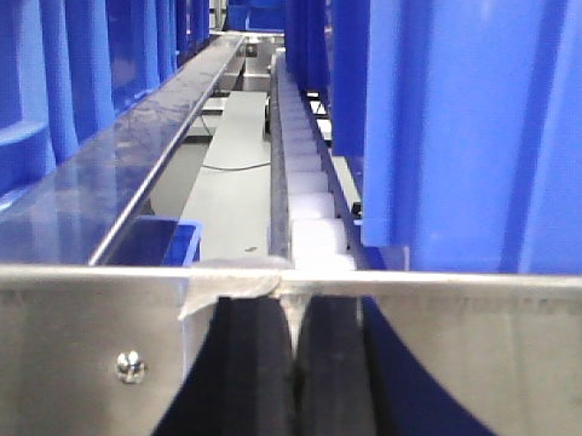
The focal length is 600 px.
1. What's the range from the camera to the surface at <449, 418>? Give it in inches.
~3.1 in
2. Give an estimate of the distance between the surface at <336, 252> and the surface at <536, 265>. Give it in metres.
~0.078 m
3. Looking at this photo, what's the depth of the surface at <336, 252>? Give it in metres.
~0.247 m
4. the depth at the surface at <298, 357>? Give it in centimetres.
~9.6 cm
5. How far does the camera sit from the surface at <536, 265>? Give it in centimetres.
~19.7 cm
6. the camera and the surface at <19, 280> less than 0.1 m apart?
no
